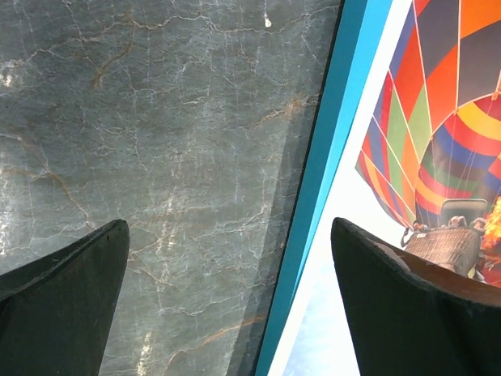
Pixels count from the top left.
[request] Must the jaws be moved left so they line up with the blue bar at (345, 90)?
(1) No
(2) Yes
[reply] 1
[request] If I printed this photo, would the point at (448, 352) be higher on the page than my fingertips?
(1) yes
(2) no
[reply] 2
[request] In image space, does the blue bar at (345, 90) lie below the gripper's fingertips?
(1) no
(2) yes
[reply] 1
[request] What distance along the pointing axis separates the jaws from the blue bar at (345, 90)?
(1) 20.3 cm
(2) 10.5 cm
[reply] 2
